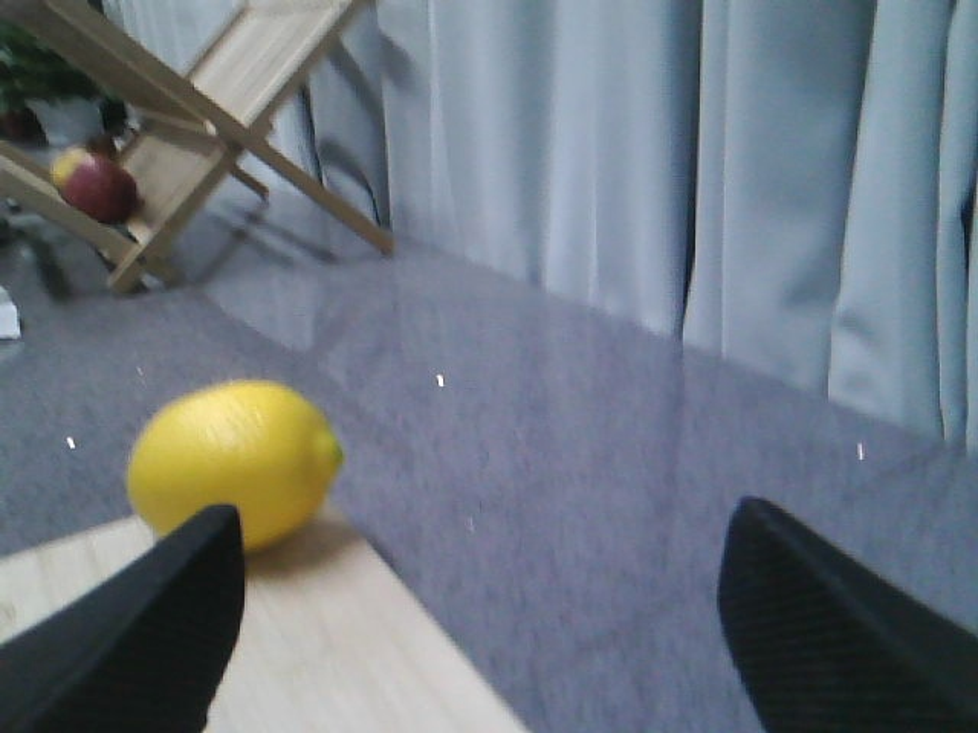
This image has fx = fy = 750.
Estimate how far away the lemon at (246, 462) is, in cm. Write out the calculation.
True size ≈ 7.9 cm
Edges: (135, 443), (333, 478)
Apparent size = √((333 - 135)² + (478 - 443)²) = 201 px
Distance = focal length × true size / apparent size = 750 × 7.9 / 201 = 29.5 cm
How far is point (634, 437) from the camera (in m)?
0.44
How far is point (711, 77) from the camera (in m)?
0.51
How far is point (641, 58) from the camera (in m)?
0.56
